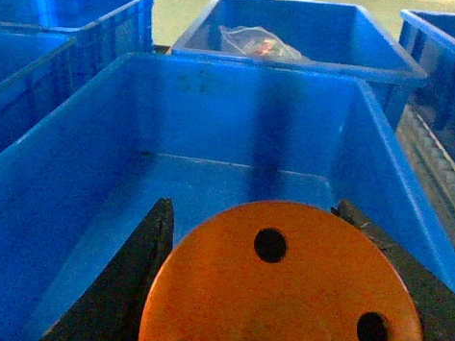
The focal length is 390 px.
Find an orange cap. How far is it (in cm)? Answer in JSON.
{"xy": [280, 281], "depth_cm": 6.1}
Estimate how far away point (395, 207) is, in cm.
30.8
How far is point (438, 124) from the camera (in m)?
0.71
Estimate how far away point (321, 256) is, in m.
0.07
